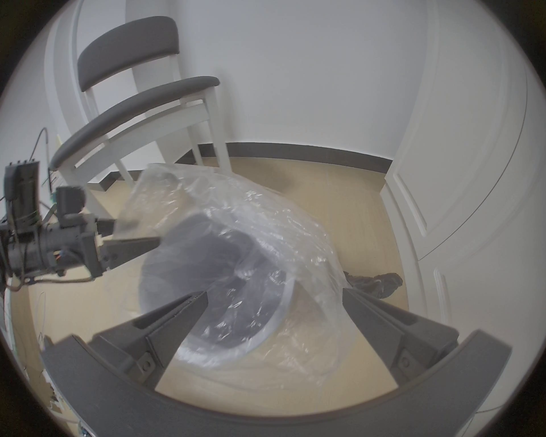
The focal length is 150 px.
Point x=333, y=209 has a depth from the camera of 55.4 centimetres.
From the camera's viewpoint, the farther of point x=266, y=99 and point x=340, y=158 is point x=340, y=158.
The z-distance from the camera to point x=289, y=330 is 30.6 centimetres.
